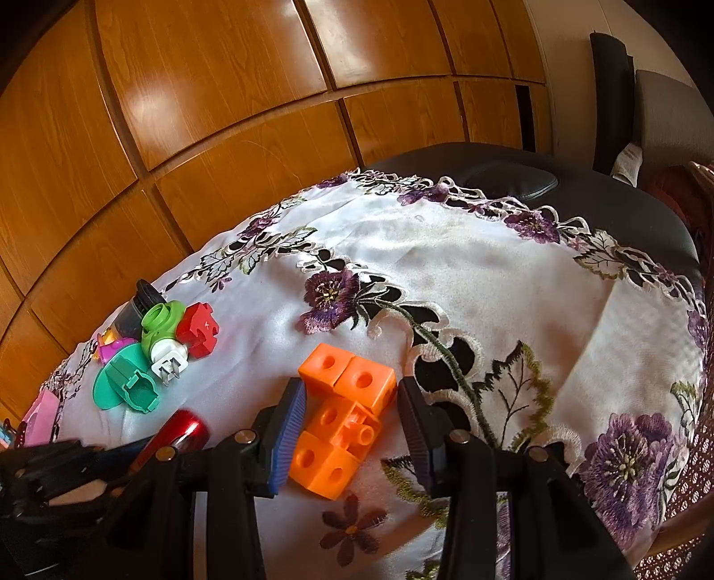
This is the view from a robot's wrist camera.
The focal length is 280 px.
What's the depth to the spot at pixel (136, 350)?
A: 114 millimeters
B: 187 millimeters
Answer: B
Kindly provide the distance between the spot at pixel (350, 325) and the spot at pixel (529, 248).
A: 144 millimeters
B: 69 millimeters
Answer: A
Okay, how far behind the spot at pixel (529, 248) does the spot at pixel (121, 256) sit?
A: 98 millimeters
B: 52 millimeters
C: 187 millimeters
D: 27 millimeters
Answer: C
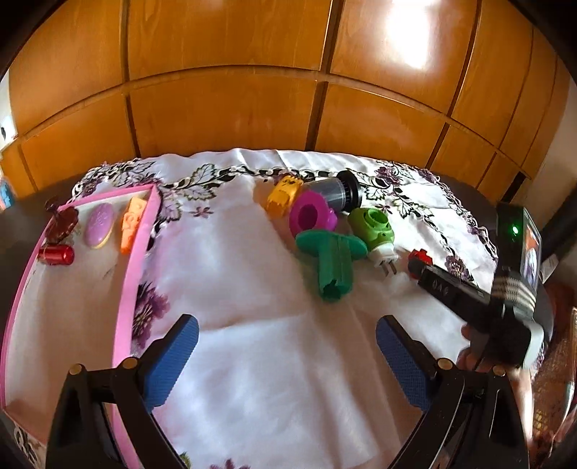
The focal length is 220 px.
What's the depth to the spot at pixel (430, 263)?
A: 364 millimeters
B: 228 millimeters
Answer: B
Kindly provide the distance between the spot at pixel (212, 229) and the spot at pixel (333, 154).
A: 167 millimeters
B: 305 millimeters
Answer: B
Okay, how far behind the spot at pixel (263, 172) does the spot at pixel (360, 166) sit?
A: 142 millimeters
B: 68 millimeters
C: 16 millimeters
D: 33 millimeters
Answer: B
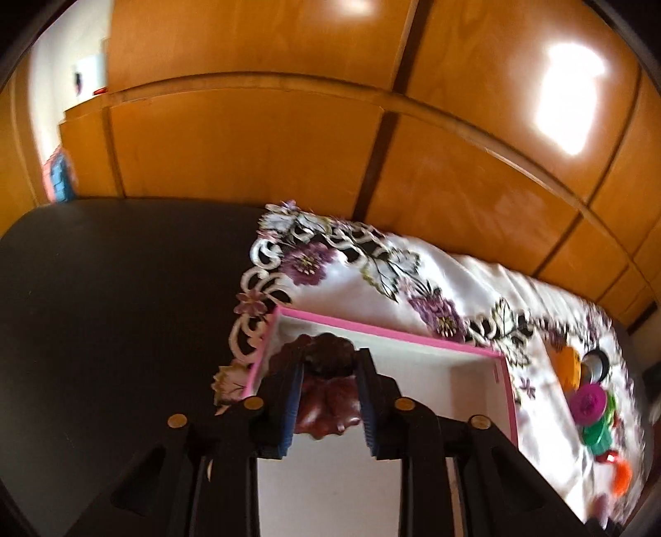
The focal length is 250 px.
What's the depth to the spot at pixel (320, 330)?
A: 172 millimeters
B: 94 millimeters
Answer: A
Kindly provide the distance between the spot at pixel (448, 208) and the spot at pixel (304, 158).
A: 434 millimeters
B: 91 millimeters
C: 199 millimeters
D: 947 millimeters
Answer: C
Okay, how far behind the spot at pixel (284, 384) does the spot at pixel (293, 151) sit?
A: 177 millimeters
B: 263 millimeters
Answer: A
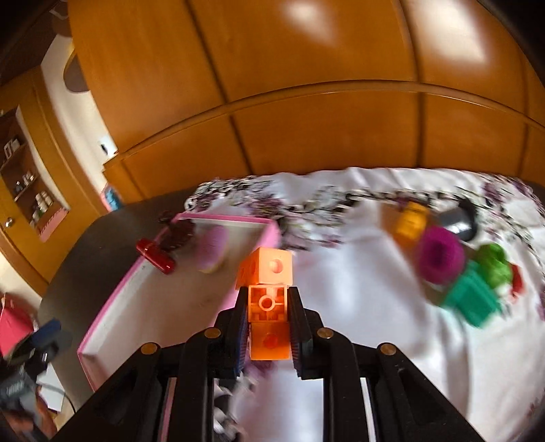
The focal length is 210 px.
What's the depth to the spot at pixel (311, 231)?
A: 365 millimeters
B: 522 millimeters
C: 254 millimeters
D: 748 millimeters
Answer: C
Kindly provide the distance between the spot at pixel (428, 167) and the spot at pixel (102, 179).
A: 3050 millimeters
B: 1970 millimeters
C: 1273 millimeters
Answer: B
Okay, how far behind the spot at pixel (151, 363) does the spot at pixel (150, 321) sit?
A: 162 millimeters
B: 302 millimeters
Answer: A
